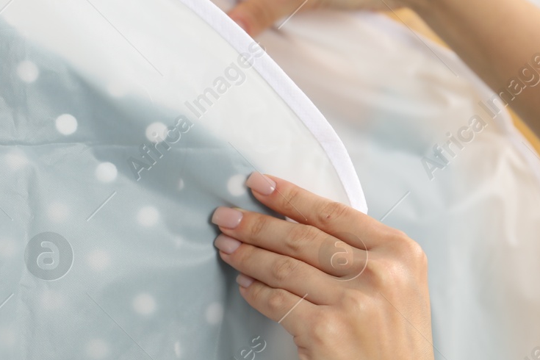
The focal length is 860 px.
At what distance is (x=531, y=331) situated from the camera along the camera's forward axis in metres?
0.74

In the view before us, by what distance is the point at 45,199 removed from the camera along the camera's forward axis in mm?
511

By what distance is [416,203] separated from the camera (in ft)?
2.30

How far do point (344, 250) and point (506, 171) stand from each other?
0.86 ft

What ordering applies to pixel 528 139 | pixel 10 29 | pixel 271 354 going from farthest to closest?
pixel 528 139 > pixel 271 354 > pixel 10 29

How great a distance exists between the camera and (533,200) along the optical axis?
0.75 metres

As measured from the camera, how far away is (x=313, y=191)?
22.5 inches

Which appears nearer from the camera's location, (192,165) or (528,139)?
(192,165)

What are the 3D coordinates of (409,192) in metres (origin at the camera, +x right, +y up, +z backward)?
(0.11, -0.01, -0.70)

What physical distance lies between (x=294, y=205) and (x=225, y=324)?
0.09 metres

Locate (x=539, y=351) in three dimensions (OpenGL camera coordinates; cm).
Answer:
(22, -14, -74)

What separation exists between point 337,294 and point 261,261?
5 centimetres

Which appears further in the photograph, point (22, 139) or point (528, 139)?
point (528, 139)

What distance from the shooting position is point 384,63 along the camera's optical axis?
2.40 feet

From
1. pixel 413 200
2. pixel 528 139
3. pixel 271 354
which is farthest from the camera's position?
pixel 528 139

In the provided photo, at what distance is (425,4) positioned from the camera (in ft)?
2.38

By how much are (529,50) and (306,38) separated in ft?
0.59

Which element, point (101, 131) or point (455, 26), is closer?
point (101, 131)

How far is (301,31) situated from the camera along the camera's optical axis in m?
0.70

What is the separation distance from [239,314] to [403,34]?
12.3 inches

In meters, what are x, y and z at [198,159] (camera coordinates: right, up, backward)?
(-0.05, 0.01, -0.55)

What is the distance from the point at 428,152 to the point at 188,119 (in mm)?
261

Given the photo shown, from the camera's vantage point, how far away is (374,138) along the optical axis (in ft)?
2.35
